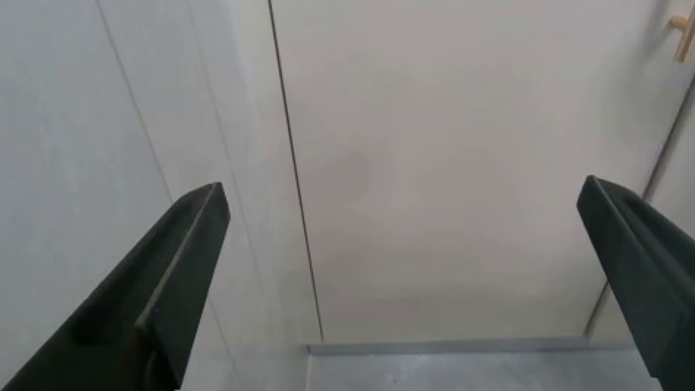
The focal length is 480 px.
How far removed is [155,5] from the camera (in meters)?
0.34

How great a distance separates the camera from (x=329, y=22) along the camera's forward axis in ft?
1.57

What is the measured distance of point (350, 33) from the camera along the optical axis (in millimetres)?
486

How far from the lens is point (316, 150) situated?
22.80 inches

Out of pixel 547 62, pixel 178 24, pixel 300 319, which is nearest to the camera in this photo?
pixel 178 24

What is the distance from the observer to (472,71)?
1.701ft

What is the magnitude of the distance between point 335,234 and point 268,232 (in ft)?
0.37

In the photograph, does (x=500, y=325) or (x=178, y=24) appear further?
(x=500, y=325)

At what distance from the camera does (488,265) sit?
73.0 cm

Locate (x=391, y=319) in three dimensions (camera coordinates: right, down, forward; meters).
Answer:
(0.074, 0.209, 0.799)

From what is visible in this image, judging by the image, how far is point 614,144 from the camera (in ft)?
1.92

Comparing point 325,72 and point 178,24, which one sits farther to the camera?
point 325,72

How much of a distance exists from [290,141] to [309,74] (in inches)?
3.48

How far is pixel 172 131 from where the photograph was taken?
1.178 ft

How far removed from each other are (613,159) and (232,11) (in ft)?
1.59

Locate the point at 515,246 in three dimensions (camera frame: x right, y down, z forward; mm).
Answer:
(250, 76, 704)

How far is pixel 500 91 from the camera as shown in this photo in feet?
1.76

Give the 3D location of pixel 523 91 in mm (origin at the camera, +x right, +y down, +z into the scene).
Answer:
(199, -116, 537)

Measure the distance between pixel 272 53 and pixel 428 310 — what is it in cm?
49.0

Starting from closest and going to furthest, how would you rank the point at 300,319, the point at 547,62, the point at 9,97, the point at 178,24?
the point at 9,97 < the point at 178,24 < the point at 547,62 < the point at 300,319

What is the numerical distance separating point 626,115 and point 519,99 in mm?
139

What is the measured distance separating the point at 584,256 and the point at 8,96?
0.72 meters
